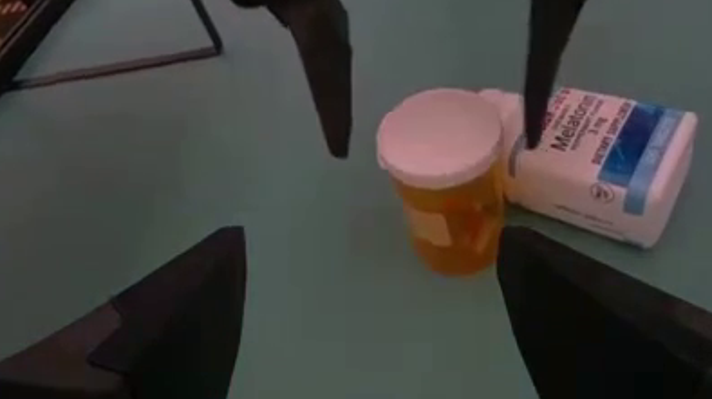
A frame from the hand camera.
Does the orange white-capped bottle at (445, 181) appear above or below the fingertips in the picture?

Above.

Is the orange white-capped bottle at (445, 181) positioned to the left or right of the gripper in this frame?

Right.

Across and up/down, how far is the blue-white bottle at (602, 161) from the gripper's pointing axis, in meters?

0.093 m right and 0.020 m down.

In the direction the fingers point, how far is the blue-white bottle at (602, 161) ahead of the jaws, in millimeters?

About 104 mm.

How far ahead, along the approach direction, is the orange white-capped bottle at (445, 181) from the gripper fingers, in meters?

About 0.086 m.

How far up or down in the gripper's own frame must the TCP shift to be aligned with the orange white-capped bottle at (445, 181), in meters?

0.021 m down.

